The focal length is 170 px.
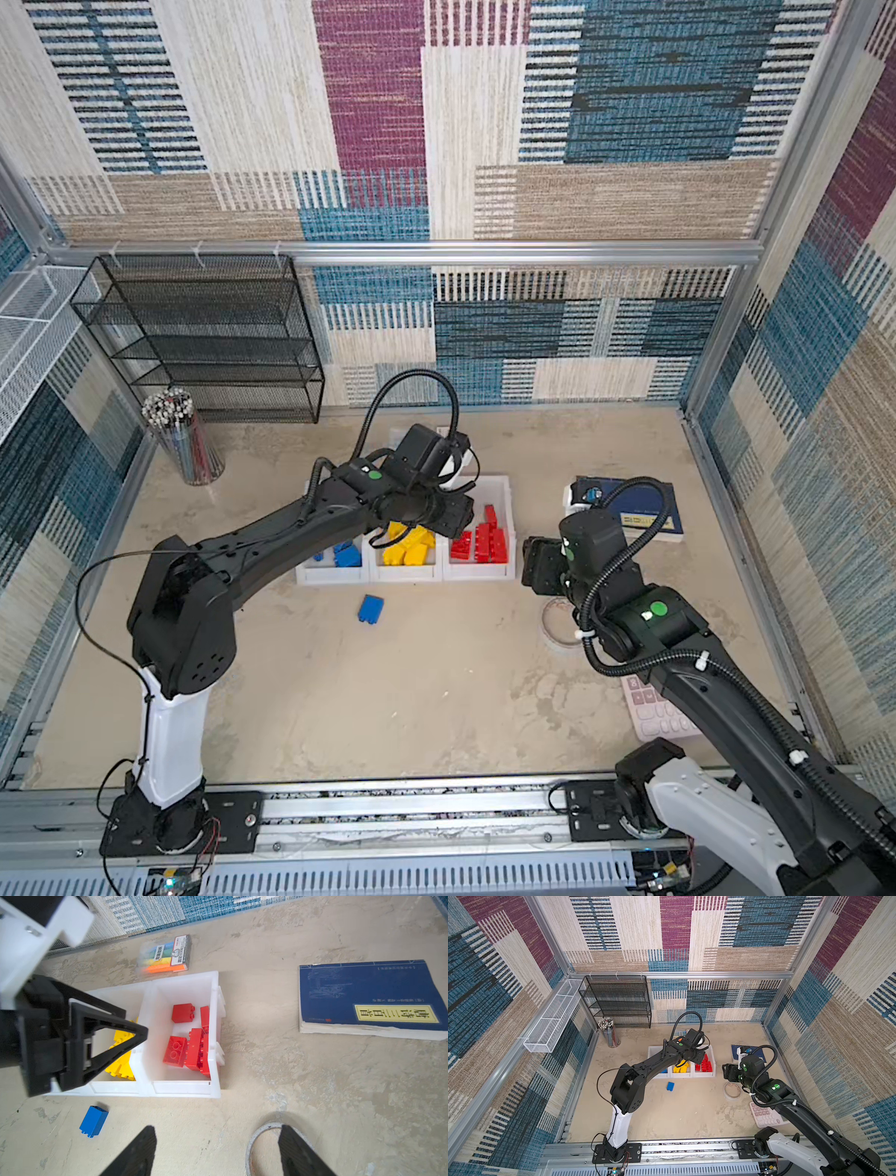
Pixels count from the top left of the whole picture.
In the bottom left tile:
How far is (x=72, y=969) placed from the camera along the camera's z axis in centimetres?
51.4

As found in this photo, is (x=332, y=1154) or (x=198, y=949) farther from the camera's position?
(x=198, y=949)

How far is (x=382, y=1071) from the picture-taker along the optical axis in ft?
0.839

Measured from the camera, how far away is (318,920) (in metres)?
0.385

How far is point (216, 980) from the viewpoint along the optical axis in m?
0.278

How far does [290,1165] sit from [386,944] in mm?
419

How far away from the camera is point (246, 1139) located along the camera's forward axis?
0.256 meters

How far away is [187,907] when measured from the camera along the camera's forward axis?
18.74 inches

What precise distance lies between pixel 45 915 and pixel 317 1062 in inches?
13.11

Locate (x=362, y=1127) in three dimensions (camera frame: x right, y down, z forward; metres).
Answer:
(0.182, 0.113, 0.235)

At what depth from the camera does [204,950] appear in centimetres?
42.3

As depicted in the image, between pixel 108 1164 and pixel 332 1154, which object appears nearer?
pixel 332 1154

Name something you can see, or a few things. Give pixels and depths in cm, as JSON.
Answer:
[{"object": "table", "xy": [321, 1100], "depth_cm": 25.6}]

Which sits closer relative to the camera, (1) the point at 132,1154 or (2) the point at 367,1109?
(1) the point at 132,1154

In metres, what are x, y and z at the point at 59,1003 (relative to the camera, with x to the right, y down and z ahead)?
(-0.139, -0.026, 0.142)

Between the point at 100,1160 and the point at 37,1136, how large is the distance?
6.39 inches

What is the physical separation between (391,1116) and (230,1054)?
0.230 metres

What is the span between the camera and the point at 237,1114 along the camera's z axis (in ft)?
0.889
